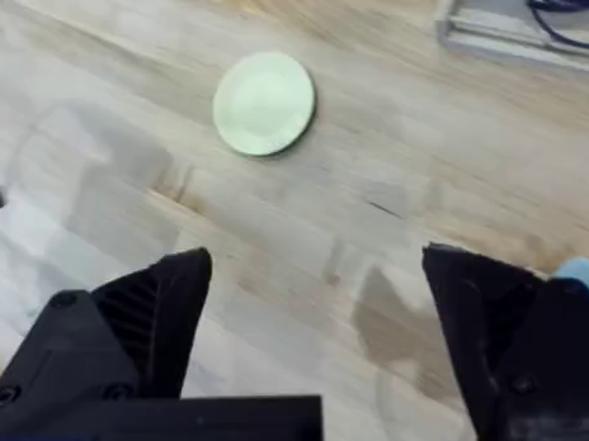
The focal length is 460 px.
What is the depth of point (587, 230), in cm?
39.7
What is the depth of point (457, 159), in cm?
43.6
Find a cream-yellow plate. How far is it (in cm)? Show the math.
Location: (264, 99)
Opposite edges: (226, 142), (301, 66)
Size in the image = √((301 − 226)² + (142 − 66)²) = 107 px
True size ≈ 11.4 cm
Distance = focal length × true size / size in the image = 460 × 11.4 / 107 = 49.0 cm
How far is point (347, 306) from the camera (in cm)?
44.6
